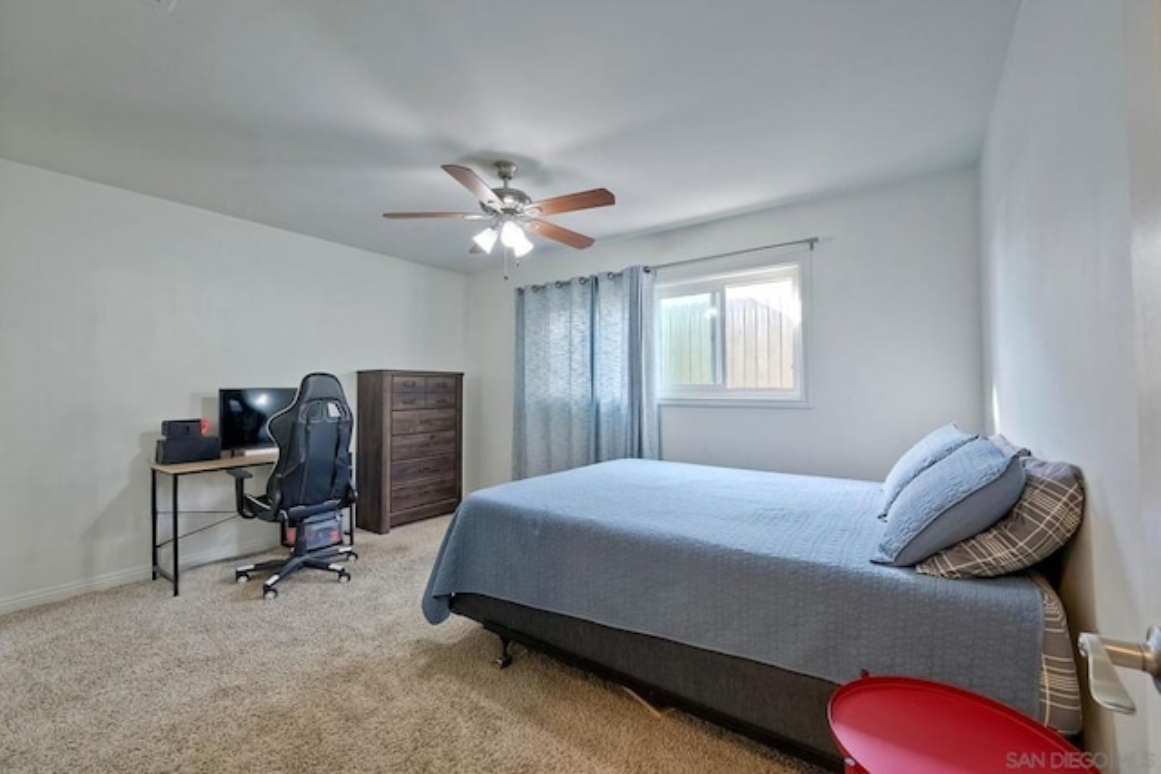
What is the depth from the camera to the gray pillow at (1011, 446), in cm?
181.4
